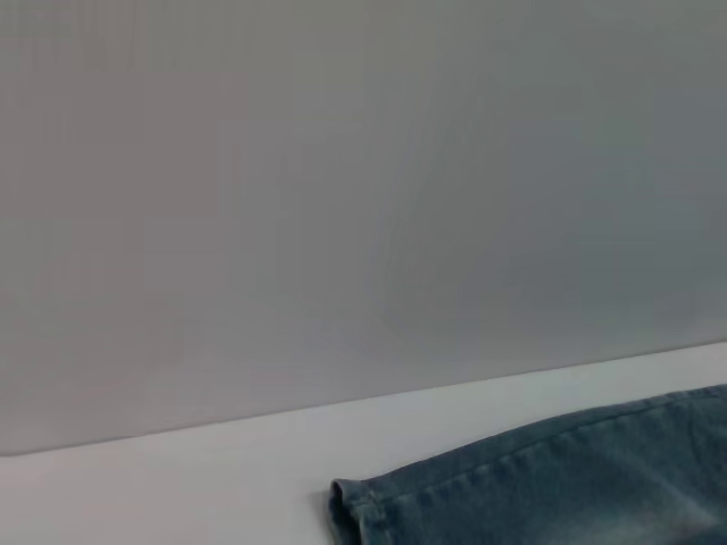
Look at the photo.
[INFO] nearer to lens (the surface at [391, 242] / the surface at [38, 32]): The surface at [38, 32]
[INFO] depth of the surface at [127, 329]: 30.8 centimeters
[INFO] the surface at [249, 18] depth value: 24.4 centimeters
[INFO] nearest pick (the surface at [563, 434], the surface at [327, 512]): The surface at [327, 512]
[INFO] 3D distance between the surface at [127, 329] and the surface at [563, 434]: 25.1 centimeters
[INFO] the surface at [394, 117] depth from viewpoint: 29.1 centimeters
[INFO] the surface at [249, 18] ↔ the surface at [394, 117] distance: 7.5 centimeters
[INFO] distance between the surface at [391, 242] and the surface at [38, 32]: 17.5 centimeters
